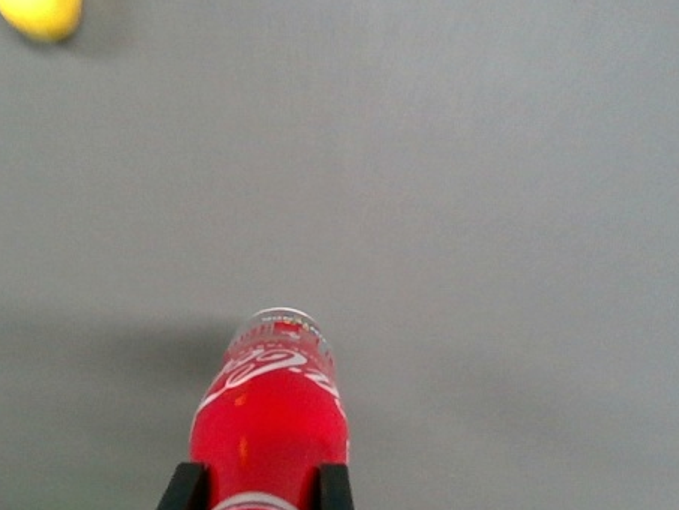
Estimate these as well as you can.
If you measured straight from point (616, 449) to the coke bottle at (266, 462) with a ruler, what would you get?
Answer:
approximately 16.8 inches
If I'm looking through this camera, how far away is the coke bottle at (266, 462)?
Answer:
approximately 5.1 inches
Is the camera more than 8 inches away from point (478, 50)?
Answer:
yes
